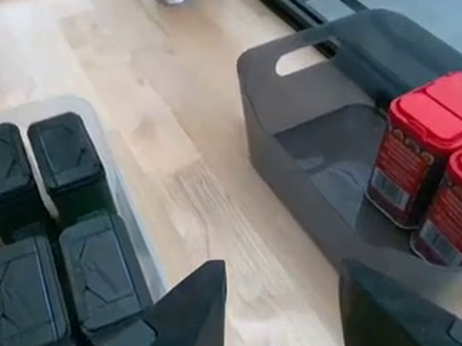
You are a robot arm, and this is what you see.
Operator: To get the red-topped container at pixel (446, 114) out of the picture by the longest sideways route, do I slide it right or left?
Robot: left
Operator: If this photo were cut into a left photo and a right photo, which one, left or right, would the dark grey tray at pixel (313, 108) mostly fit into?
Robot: right
